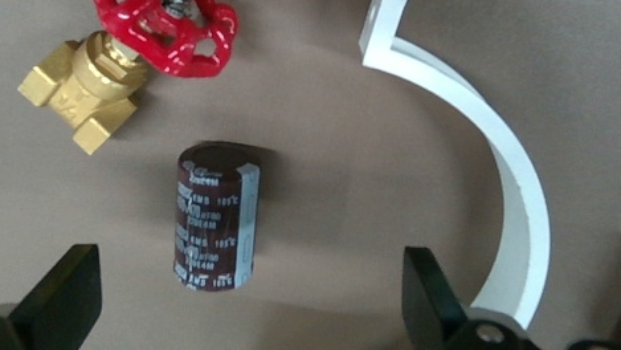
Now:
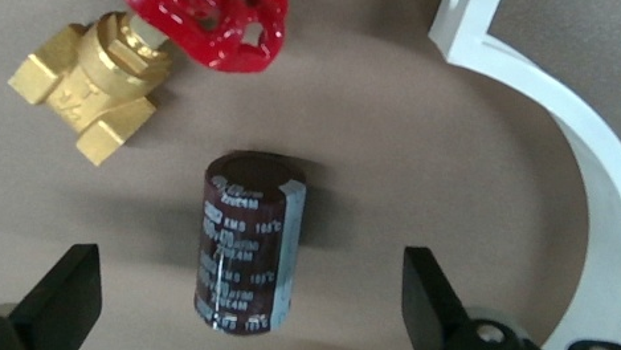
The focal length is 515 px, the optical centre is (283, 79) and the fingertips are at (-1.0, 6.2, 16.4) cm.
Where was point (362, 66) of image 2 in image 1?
[305, 69]
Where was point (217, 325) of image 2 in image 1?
[191, 283]
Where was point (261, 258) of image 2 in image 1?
[223, 227]
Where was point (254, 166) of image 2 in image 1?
[218, 153]
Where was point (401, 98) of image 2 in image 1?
[339, 95]
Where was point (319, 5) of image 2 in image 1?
[268, 20]
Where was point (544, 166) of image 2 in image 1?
[462, 149]
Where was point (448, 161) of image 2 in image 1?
[381, 145]
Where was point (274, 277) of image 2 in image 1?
[235, 242]
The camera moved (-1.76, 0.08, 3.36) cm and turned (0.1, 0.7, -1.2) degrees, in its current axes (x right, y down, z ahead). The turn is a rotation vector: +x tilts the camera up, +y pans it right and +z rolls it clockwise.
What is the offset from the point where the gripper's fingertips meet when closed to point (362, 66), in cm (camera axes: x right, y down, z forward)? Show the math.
In image 1: (305, 69)
Lens distortion: small
Without the rotation = (305, 69) rotated by (-0.1, -0.7, 1.2) degrees = (299, 70)
Parallax in x = 299 - 362 = -63 px
Pixels from centre = 299 - 283 = 16 px
Depth = (focal length * move right - pixels from centre * move ahead) / parallax = (515 * (-1.76) - 16 * 3.36) / (-63) = (-906.4 - 53.76) / (-63) = -960.16 / (-63) = 15.2 cm
Right of the camera = (x - centre x) * depth / focal length = (362 - 283) * 15.2 / 515 = 2.3 cm
Down from the camera = (y - centre y) * depth / focal length = (66 - 79) * 15.2 / 515 = -0.4 cm
Offset = (right, down, depth) - fingertips = (2.3, -0.4, 15.2) - (-1.0, 6.2, 16.4) = (3.3, -6.6, -1.2) cm
Between the fingers? no
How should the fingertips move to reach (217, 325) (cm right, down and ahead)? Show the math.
In image 1: (191, 283)
Lens distortion: small
Without the rotation = (191, 283) rotated by (-0.1, -0.7, 1.2) degrees = (180, 282)
Parallax in y = 282 - 325 = -43 px
Pixels from centre = 282 - 79 = 203 px
Depth = (focal length * move down - pixels from centre * move ahead) / parallax = (515 * 0.08 - 203 * 3.36) / (-43) = (41.2 - 682.08) / (-43) = -640.88 / (-43) = 14.9 cm
Right of the camera = (x - centre x) * depth / focal length = (217 - 283) * 14.9 / 515 = -1.9 cm
Down from the camera = (y - centre y) * depth / focal length = (325 - 79) * 14.9 / 515 = 7.1 cm
Offset = (right, down, depth) - fingertips = (-1.9, 7.1, 14.9) - (-1.0, 6.2, 16.4) = (-0.9, 0.9, -1.5) cm
Between the fingers? yes
